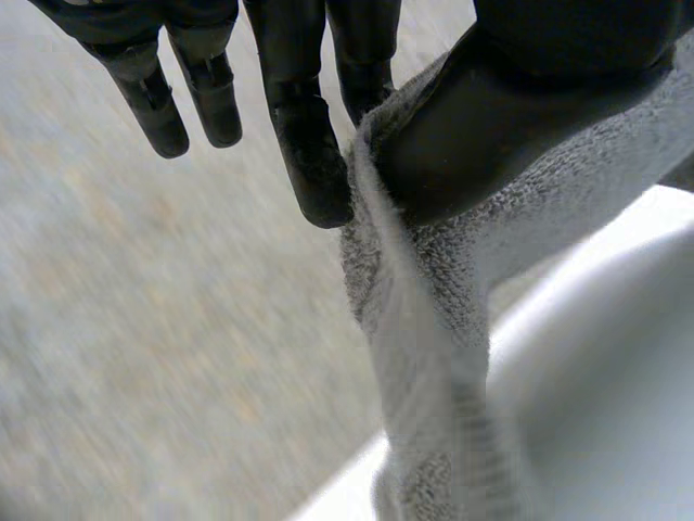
> What depth would a depth sensor at the camera report for the spot at (325, 498), in metres? A rough figure will do.
0.52
> How much further from the lens than the spot at (35, 432) is the spot at (503, 334), in metres? A rough figure will do.
0.14
> What distance separates the spot at (246, 38) from the camera, in metres? A rough figure will do.
0.58
> How far does the camera sit from the spot at (112, 221), in metres? A rough figure will do.
0.51
> Tell me how far into the scene the spot at (4, 344) sits, measured from the camera. Give it in metres. A rough figure will do.
0.47
> In this image, is the spot at (192, 217) over 0.2 m away from the camera? Reply YES or NO.
YES
